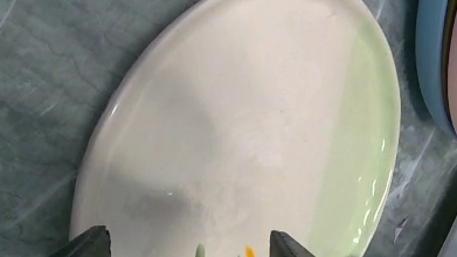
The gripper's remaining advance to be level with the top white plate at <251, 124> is 7.3 centimeters.
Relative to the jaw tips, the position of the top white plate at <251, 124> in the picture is higher.
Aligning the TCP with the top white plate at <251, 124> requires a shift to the right.
